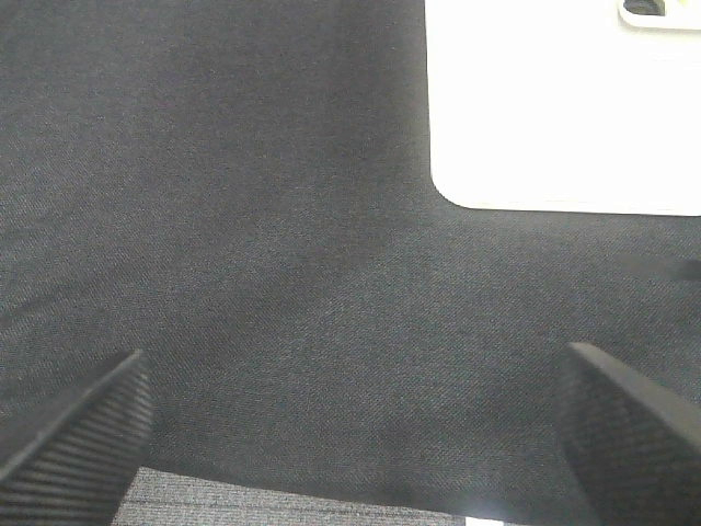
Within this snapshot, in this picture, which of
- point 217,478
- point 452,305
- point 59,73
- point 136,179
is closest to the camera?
point 217,478

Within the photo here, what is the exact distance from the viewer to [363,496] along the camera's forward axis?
311 mm

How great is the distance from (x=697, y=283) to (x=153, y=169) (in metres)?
0.412

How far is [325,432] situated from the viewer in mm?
330

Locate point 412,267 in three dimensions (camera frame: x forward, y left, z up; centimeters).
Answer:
(39.1, -4.4, -1.7)

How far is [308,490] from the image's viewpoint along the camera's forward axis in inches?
12.37

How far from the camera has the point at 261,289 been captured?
385mm

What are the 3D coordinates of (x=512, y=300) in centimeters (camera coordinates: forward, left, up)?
(37.5, -11.0, -3.9)

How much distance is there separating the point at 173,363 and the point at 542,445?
23.3 cm

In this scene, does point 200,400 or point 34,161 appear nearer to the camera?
point 200,400

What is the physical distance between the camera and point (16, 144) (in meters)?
0.468

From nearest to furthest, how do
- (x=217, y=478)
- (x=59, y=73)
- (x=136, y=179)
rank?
(x=217, y=478) < (x=136, y=179) < (x=59, y=73)

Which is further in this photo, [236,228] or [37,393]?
[236,228]

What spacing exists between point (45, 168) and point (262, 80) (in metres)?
0.197

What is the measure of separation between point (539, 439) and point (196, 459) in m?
0.201

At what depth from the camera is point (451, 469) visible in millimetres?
317

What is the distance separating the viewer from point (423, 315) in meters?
0.370

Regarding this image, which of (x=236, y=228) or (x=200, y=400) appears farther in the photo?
(x=236, y=228)

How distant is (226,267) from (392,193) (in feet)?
0.457

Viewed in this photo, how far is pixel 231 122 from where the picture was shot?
476mm

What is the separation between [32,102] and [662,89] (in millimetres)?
496

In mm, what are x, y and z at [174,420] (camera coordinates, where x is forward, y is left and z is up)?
(337, 107, -107)

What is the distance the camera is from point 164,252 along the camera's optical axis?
0.404m
